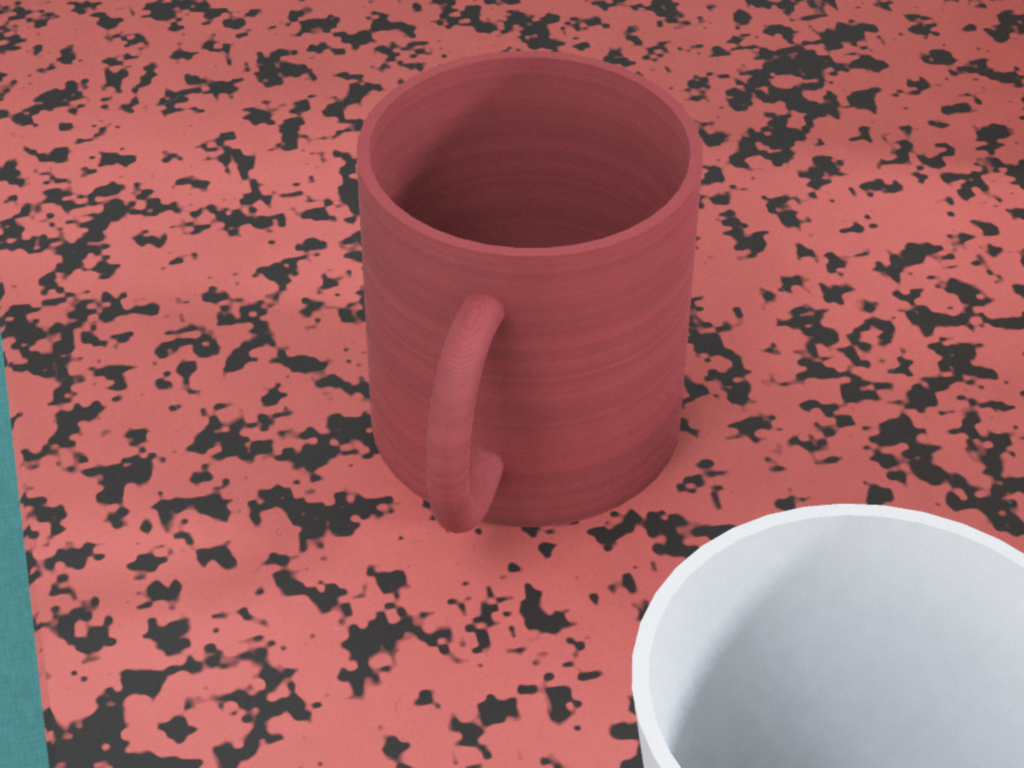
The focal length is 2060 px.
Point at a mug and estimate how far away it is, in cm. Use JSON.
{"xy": [528, 311], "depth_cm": 48.0}
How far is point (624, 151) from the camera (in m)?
0.537
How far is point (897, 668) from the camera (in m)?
0.419
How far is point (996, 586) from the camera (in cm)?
39.7
